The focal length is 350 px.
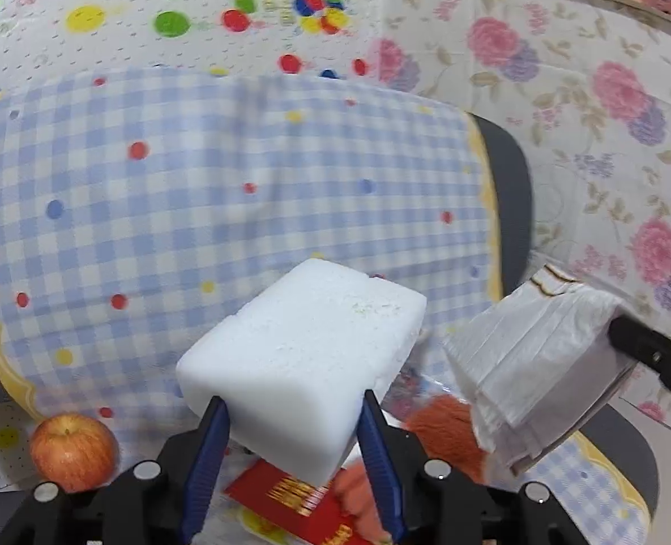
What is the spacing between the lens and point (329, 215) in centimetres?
32.7

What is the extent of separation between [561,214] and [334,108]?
0.45m

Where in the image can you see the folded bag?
(530, 357)

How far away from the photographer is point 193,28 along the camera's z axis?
37.4cm

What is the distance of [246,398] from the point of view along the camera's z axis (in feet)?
0.34

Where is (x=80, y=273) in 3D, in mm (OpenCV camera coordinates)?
(-184, -6, 206)

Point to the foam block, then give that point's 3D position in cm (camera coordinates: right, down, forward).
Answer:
(304,360), at (-1.1, 3.1, 12.0)

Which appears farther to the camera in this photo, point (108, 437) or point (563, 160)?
point (563, 160)

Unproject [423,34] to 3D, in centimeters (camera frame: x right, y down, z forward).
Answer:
(19.9, -50.6, 59.9)

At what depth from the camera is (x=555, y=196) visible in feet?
1.73

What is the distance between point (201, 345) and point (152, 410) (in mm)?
205

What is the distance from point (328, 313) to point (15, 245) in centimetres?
23.7

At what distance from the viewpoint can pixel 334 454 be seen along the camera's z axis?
0.324ft

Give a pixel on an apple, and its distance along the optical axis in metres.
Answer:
[73,451], 0.193 metres

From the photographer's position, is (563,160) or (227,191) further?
(563,160)

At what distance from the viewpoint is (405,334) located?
0.14 metres

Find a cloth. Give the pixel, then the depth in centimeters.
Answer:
[208, 176], 25.0 centimeters

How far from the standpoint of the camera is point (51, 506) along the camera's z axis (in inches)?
1.71

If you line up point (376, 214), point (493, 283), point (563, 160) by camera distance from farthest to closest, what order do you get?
1. point (563, 160)
2. point (493, 283)
3. point (376, 214)

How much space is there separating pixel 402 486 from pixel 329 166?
0.977 feet

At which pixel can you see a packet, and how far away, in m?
(338,527), 0.195 m

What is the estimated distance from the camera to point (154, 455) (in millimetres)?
271
